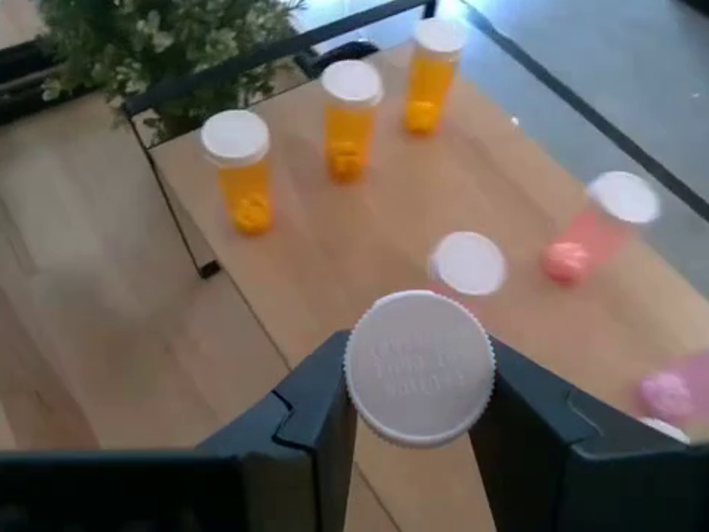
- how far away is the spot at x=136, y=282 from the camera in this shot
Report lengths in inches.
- Approx. 15.3 inches.
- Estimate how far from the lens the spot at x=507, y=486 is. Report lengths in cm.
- Approx. 7.7 centimeters.
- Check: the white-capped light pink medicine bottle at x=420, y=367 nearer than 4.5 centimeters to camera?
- No.
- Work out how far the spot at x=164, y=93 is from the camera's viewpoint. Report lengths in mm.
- Approx. 243 millimeters.
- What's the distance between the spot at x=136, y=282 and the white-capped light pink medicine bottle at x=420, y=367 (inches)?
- Approx. 14.2 inches.
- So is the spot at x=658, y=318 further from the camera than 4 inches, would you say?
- Yes.
